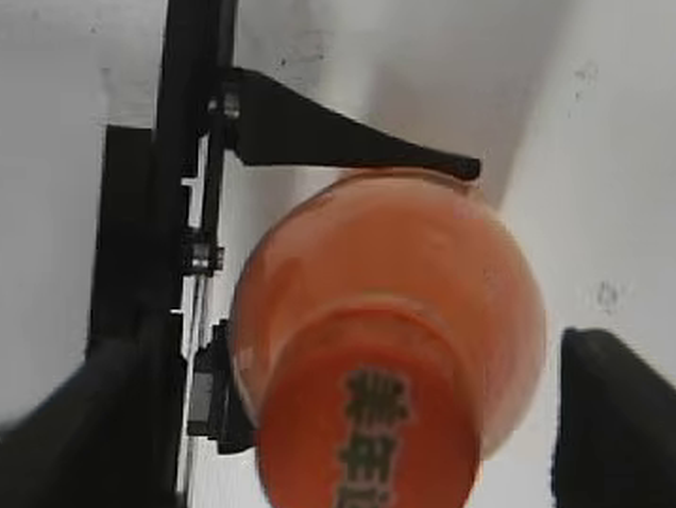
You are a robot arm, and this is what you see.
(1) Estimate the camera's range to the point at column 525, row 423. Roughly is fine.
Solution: Depth: 36 cm.
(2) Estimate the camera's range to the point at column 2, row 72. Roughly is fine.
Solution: Depth: 15 cm.
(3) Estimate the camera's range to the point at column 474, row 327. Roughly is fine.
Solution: Depth: 14 cm.
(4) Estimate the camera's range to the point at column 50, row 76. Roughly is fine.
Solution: Depth: 16 cm.
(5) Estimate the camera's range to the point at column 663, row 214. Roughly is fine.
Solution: Depth: 34 cm.
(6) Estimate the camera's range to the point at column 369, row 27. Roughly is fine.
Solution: Depth: 35 cm.
